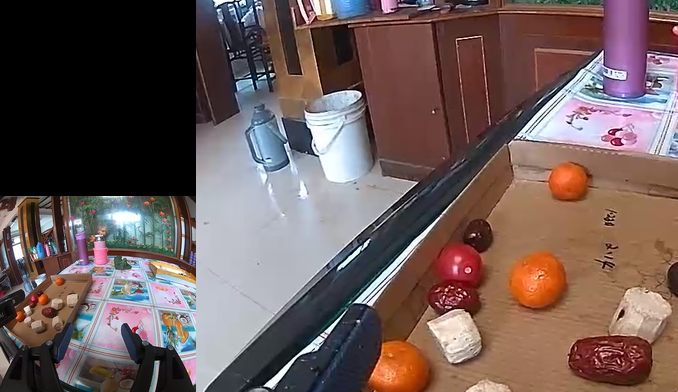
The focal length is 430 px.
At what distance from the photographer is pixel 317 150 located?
2026mm

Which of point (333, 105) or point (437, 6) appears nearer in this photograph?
point (437, 6)

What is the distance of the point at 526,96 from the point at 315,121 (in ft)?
3.169

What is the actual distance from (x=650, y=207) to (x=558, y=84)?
30.3 centimetres

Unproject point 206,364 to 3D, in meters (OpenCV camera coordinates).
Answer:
(-0.808, 0.547, 1.212)

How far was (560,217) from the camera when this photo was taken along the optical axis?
33.2 centimetres

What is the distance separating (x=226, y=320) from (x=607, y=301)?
1485mm

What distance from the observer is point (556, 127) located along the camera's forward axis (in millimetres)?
482

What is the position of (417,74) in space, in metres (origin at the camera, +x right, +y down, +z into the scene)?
(-0.085, -0.466, 1.619)

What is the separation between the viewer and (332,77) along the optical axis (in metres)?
2.112

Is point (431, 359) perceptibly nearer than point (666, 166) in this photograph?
Yes

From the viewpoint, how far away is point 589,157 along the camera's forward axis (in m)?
0.352

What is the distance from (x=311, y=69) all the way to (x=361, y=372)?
7.132 feet

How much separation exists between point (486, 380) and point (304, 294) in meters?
0.166

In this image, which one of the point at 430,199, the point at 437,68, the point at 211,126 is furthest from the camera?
the point at 211,126

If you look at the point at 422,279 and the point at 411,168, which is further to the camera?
the point at 411,168

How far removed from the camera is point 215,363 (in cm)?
121.6

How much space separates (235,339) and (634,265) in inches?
55.15

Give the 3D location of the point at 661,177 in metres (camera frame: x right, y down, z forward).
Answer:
(0.187, -0.015, 0.324)

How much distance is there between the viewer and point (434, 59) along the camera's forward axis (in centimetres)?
153.9

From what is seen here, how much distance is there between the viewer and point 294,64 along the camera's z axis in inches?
84.84

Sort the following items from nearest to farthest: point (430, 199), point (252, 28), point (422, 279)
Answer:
point (422, 279), point (430, 199), point (252, 28)

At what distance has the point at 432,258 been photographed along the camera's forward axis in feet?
0.936
